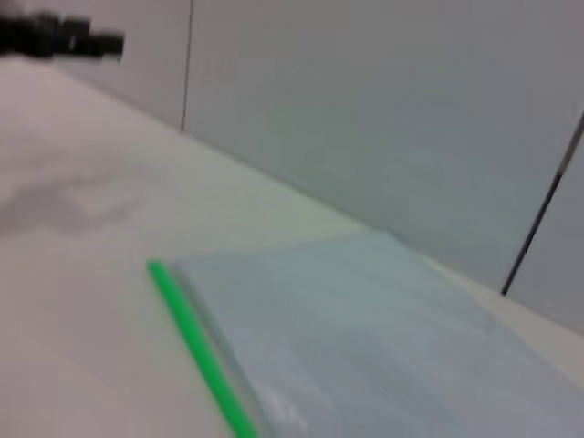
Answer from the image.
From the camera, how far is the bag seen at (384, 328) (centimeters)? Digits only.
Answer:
38.7
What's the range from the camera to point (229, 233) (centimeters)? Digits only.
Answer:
45.9
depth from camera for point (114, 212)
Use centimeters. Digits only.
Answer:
45.1
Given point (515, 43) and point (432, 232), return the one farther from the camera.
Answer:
point (432, 232)
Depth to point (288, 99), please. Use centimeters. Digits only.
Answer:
55.4
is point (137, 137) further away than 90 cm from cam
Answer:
no
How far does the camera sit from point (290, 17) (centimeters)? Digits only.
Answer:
52.4
